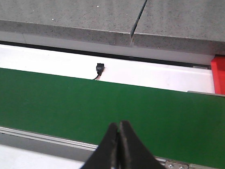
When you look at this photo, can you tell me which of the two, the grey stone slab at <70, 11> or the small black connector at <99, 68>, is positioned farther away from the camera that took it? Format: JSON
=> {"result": "grey stone slab"}
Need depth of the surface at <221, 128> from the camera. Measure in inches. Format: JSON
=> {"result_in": 13.2}
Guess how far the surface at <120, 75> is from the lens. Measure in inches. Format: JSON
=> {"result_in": 21.6}
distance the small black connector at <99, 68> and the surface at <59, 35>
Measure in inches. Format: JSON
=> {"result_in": 6.4}
